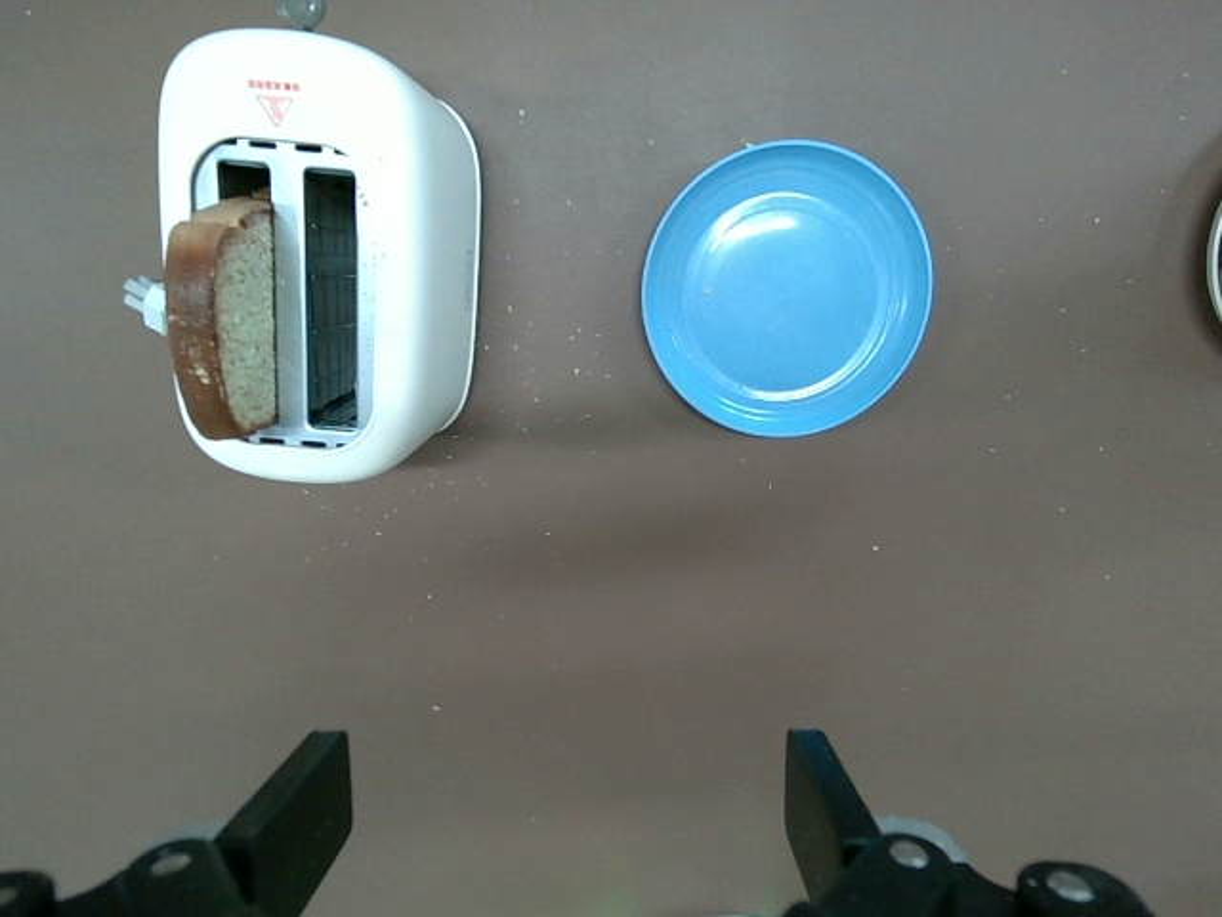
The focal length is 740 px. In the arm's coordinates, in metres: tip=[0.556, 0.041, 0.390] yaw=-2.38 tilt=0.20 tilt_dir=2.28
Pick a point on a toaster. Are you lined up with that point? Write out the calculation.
Toaster: pixel (316, 268)
Where the gripper would land: (607, 396)
Gap right in the image ≈ -0.146 m
Gap up in the image ≈ 0.099 m
Image right, in the arm's axes = (cos(yaw), sin(yaw)) = (cos(-2.38), sin(-2.38)) = (-0.724, -0.690)
Image up, in the arm's axes = (-sin(yaw), cos(yaw)) = (0.690, -0.724)
Move = gap right × image right + gap up × image up = -0.146 × (-0.724, -0.690) + 0.099 × (0.690, -0.724) = (0.174, 0.029) m
Goal = tip + move = (0.556, 0.041) + (0.174, 0.029) = (0.730, 0.070) m
Length of the move = √(0.174² + 0.029²) = 0.176 m
Lined up (within 0.02 m)? 0.176 ≥ 0.02, so no
